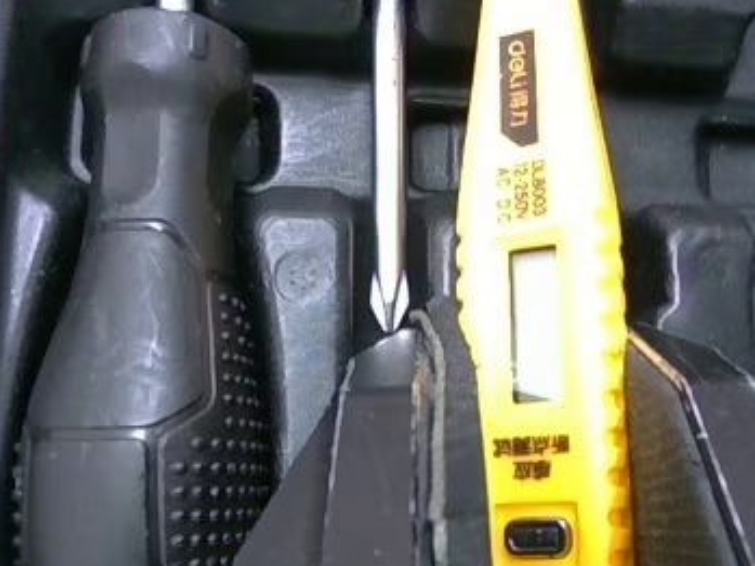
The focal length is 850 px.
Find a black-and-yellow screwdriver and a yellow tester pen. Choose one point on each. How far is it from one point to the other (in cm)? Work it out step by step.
Black-and-yellow screwdriver: at (143, 389), depth ≈ 9.1 cm
Yellow tester pen: at (522, 193), depth ≈ 9.9 cm
Difference in the image plane ≈ 4.7 cm
Depth difference = 9.9 − 9.1 = 0.8 cm
Distance = √(difference in the image plane² + depth difference²) = √(4.7² + 0.8²) = 4.8 cm
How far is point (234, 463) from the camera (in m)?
0.09
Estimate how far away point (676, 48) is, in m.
0.12
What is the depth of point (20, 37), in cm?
10.4
